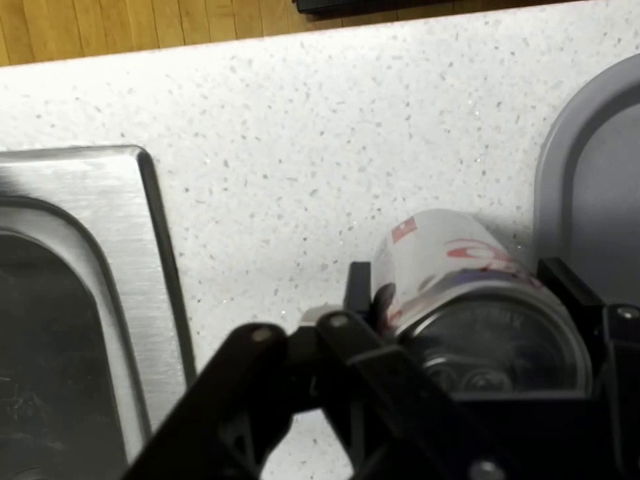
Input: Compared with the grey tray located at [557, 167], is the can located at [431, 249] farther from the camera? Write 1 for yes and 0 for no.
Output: 0
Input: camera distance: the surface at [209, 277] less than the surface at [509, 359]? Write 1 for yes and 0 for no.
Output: 0
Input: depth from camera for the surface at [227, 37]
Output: Close to 108.0 centimetres.
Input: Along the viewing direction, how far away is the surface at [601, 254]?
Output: 21.6 centimetres or so.
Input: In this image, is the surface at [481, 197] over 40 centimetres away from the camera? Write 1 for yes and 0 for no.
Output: 0
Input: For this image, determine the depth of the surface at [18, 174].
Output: It's 25.6 centimetres away.
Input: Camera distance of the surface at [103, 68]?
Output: It's about 24.1 centimetres away.
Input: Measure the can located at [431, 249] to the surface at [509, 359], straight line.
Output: That's roughly 4.5 centimetres.
